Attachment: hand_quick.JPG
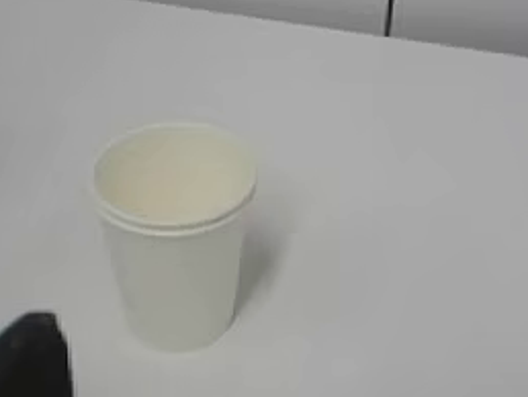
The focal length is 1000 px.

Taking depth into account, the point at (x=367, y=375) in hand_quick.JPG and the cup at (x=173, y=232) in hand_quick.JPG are 13 cm apart.
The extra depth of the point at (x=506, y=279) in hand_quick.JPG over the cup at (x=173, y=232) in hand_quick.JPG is 11 cm.
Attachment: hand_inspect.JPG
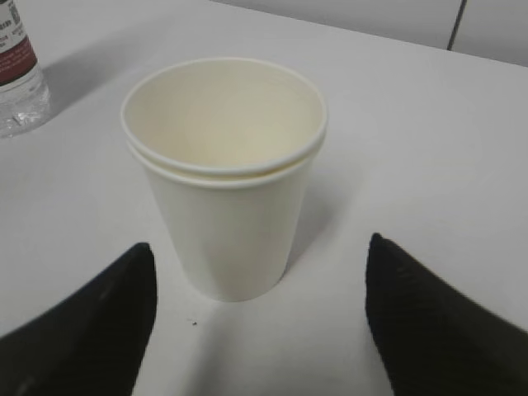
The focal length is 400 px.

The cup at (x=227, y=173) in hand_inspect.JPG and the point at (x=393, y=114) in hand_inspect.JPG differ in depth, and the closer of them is the cup at (x=227, y=173) in hand_inspect.JPG.
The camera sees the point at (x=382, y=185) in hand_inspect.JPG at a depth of 25 cm.
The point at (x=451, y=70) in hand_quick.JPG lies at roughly 70 cm from the camera.
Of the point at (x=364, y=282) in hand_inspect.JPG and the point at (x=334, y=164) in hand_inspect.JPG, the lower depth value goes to the point at (x=364, y=282) in hand_inspect.JPG.
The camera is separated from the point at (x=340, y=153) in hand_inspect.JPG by 27 cm.
